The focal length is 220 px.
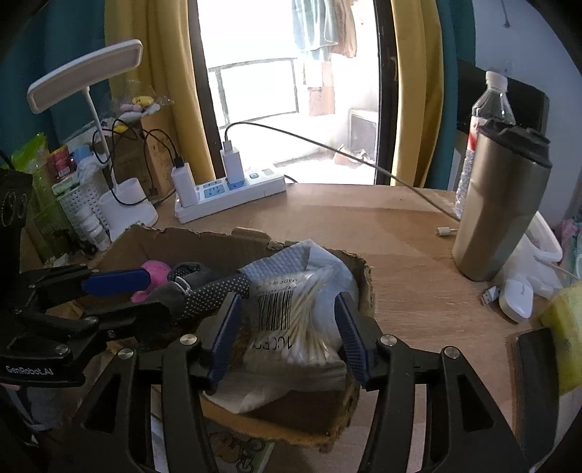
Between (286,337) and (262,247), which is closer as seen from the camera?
(286,337)

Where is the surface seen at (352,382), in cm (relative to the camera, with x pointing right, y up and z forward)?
(3.3, -7.2, 9.2)

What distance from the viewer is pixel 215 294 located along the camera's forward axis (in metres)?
0.168

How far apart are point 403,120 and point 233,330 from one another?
33.73 inches

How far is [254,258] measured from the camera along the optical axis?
187 mm

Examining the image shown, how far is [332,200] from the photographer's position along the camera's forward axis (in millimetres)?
342

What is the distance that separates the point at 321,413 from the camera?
12.6 cm

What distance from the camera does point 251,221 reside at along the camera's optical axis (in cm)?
32.5

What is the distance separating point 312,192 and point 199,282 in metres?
0.255

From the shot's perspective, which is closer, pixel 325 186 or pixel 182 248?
pixel 182 248

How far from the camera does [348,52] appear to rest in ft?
3.379

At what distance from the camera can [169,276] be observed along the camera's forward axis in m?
0.173

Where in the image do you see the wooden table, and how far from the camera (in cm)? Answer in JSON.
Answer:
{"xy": [407, 233], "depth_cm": 26.4}

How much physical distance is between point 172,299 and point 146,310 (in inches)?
1.57

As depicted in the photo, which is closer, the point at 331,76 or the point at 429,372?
the point at 429,372

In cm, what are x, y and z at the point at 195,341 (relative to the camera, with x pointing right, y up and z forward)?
(-3.6, -4.0, 7.6)

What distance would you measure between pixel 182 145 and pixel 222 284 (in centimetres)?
43.6

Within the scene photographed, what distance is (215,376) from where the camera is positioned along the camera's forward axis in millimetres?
66
